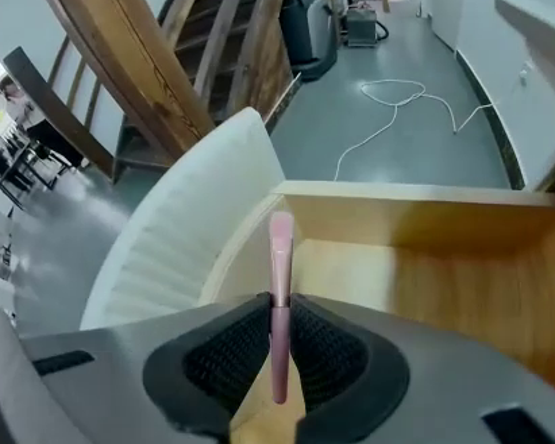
Input: Can you tell if the point at (141, 212) is closer to the camera than the open wooden drawer at (447, 286)?
Output: Yes
Input: I'd like the distance from the camera to the point at (355, 150). In cm, please. A rough figure will do.
Output: About 97 cm
Input: Compare the depth of the point at (345, 93) and the point at (257, 131); which is closer to the camera?
Output: The point at (257, 131)
Input: Along the viewing direction, how far away is the point at (192, 122) in cm? A rough figure will do.
Output: About 53 cm
